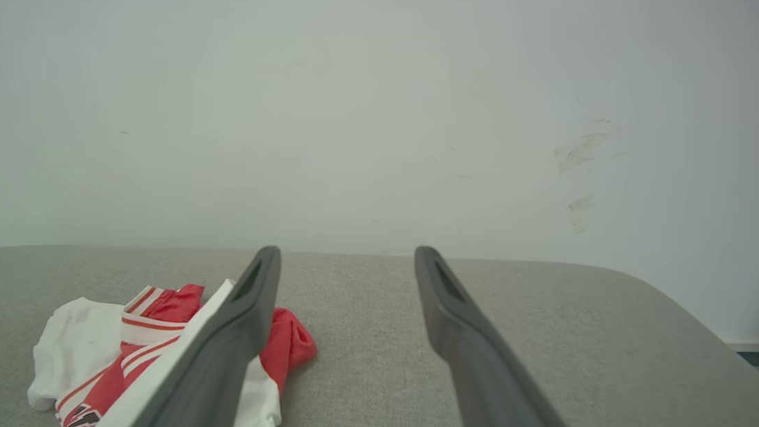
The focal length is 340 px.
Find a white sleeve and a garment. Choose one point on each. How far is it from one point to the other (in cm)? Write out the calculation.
White sleeve: pixel (77, 348), depth: about 28.8 cm
Garment: pixel (98, 380), depth: about 24.6 cm
Offset in the image plane: about 5.2 cm
Depth offset = 28.8 - 24.6 = 4.2 cm
Straight-line distance = sqrt(offset in the image plane^2 + depth offset^2) = sqrt(5.2^2 + 4.2^2) = 6.7 cm
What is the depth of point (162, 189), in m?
0.70
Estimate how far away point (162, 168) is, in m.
0.68
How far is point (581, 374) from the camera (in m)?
0.27
